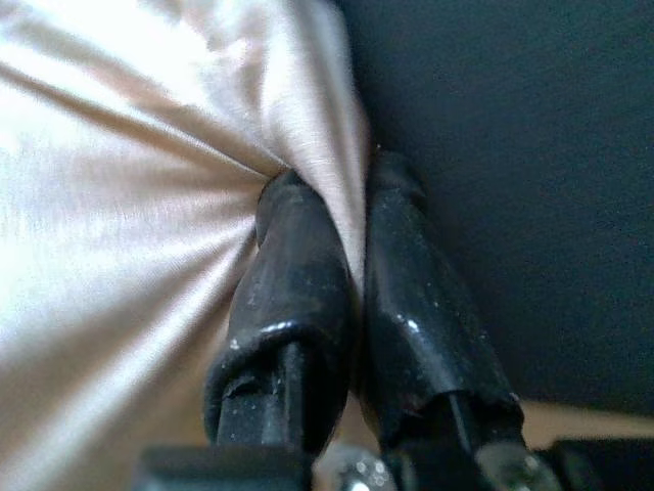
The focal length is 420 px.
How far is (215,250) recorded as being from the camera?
0.09 m

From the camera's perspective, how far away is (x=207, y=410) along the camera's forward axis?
0.07 metres

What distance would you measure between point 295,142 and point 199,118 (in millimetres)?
25

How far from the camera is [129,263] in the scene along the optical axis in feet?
0.27

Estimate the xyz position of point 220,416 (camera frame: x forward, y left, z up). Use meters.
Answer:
(0.062, 0.016, -0.027)

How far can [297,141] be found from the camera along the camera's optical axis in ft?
0.24

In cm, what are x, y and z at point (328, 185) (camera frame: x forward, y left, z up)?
(6.8, -0.1, 0.9)

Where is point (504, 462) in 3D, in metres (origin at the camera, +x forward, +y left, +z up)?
(0.052, -0.023, -0.028)

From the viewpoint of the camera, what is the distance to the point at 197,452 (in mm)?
51

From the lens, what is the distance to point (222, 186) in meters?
0.09

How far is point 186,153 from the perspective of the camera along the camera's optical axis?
88 mm

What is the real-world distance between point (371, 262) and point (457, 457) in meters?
0.03

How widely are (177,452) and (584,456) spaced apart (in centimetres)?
5.5

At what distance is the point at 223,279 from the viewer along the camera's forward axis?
84mm

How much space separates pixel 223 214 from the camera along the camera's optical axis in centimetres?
8.7

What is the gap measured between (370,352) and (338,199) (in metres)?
0.02
